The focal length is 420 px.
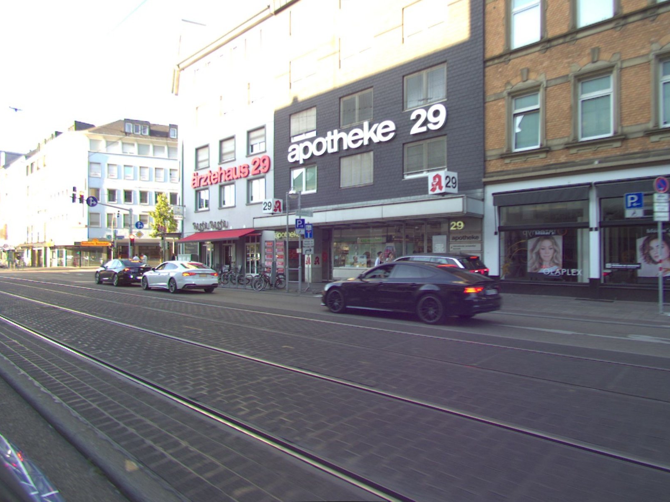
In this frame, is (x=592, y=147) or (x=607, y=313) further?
(x=592, y=147)

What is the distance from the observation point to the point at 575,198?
45.7 feet

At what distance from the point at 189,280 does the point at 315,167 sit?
934 centimetres

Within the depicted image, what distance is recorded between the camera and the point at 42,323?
904 cm

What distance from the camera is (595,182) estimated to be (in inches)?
538

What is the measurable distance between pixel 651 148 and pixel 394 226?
9971mm

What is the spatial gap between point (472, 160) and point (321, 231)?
9.75 m

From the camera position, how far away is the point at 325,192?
22.2 meters

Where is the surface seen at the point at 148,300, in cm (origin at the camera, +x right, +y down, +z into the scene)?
(-617, 159, 1399)

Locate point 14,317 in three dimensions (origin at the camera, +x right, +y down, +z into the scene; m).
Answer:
(-7.60, 1.53, 10.15)

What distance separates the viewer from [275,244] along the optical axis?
2519 cm

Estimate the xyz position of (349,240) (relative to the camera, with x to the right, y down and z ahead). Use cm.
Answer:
(83, -60, 2375)

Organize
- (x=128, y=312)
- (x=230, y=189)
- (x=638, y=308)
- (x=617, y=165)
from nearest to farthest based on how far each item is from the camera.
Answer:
1. (x=128, y=312)
2. (x=638, y=308)
3. (x=617, y=165)
4. (x=230, y=189)

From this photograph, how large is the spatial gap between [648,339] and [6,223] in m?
95.9

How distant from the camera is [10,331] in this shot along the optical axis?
8116mm

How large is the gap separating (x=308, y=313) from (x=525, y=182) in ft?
31.4

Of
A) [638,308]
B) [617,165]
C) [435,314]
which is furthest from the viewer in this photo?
[617,165]

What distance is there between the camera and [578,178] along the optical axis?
14.0m

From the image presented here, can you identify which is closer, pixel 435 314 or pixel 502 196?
pixel 435 314

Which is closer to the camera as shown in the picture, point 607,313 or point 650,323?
point 650,323

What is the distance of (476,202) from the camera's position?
51.4ft

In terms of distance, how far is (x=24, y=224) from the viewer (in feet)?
226

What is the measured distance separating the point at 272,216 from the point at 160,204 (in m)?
31.1
